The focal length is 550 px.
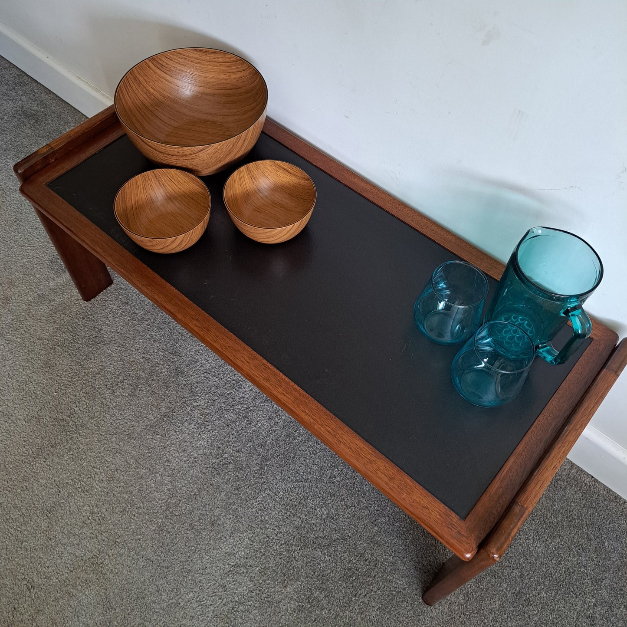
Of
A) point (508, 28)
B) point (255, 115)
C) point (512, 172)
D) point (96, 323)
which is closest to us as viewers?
point (508, 28)

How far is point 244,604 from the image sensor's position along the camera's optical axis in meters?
1.04

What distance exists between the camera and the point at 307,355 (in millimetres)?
846

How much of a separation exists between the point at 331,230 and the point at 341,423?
1.19ft

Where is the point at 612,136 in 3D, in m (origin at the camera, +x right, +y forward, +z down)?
(0.38, 0.69, -0.22)

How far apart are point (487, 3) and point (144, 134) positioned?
629 millimetres

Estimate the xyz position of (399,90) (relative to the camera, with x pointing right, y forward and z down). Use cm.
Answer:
(13, 86, -35)

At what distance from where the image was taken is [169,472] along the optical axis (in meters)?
1.16

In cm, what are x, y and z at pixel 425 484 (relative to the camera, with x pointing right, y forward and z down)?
(15, 74, 23)

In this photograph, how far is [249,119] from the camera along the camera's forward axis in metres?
1.03

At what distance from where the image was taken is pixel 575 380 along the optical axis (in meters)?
0.83

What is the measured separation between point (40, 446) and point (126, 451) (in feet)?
0.60

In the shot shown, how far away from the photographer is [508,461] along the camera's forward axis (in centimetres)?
76

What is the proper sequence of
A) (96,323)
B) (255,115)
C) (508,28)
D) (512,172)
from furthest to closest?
(96,323) → (255,115) → (512,172) → (508,28)

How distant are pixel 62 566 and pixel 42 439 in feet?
0.89

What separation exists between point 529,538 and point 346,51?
39.0 inches

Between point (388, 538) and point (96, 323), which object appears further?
point (96, 323)

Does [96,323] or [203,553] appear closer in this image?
[203,553]

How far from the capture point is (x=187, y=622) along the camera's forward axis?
102 cm

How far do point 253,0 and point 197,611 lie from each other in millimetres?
1095

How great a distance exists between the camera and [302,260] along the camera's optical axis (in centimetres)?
95

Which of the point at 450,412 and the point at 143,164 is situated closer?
the point at 450,412

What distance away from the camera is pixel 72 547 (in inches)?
42.2
